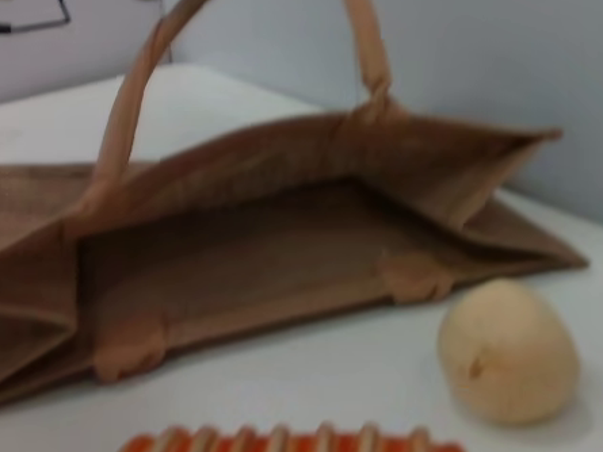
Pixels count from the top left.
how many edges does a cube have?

12 edges

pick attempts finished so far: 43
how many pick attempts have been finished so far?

43 pick attempts have been finished so far.

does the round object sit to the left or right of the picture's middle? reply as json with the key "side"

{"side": "right"}

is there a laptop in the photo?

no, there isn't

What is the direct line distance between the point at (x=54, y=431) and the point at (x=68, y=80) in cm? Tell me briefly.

Looks like 70.4 cm.

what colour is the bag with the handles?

the bag is brown.

